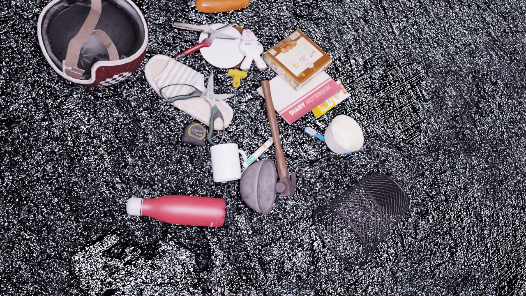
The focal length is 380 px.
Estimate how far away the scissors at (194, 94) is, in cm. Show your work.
Opposite edges: (162, 87), (221, 143)
Real span across the line of sight ≈ 21.5 cm
Span in pixels = sqrt((221 - 162)^2 + (143 - 87)^2) = 81 px
Depth = focal length * real span / span in pixels = 380 * 21.5 / 81 = 100.9 cm
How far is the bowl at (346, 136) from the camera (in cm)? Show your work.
Opposite edges: (324, 136), (363, 136)
Real span across the line of sight ≈ 11.7 cm
Span in pixels = 363 - 324 = 39 px
Depth = focal length * real span / span in pixels = 380 * 11.7 / 39 = 114.0 cm
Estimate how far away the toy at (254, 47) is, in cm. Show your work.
Opposite edges: (245, 29), (247, 70)
Real span across the line of sight ≈ 11.8 cm
Span in pixels = sqrt((247 - 245)^2 + (70 - 29)^2) = 41 px
Depth = focal length * real span / span in pixels = 380 * 11.8 / 41 = 109.4 cm
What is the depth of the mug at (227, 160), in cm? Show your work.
Opposite edges: (225, 143), (225, 181)
Real span across the line of sight ≈ 10.2 cm
Span in pixels = 181 - 143 = 38 px
Depth = focal length * real span / span in pixels = 380 * 10.2 / 38 = 102.0 cm
